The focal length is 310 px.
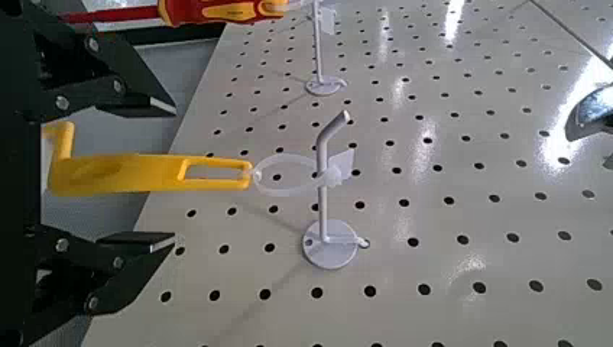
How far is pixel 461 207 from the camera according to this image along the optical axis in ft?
0.65

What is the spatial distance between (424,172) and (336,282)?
102mm

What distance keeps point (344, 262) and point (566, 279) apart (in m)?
0.12

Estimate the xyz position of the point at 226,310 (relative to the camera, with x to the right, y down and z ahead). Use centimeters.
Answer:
(-4.4, 7.3, 16.9)

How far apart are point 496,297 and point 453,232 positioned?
0.134 feet

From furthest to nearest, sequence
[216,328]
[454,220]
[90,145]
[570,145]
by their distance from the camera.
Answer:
[90,145] > [570,145] > [454,220] > [216,328]

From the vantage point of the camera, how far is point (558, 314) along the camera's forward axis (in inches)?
6.00

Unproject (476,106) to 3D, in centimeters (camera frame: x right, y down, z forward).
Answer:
(14.2, -5.9, 26.3)

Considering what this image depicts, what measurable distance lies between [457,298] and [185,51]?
46.4cm

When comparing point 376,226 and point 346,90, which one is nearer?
point 376,226

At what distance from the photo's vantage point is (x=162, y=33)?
0.47 metres

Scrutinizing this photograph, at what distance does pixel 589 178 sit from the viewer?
0.20 m

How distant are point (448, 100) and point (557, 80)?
101mm

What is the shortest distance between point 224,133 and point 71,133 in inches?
4.67

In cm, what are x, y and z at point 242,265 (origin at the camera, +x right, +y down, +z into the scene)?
(-3.9, 5.4, 18.6)

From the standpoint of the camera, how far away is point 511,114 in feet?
0.82

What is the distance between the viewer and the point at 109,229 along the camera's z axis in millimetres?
258

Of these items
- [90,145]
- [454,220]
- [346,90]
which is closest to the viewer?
[454,220]

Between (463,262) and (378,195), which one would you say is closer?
(463,262)

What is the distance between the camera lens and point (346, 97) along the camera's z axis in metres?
0.29

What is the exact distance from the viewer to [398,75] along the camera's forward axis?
304 mm

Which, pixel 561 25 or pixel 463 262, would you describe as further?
pixel 561 25

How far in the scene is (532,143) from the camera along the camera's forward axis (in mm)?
229
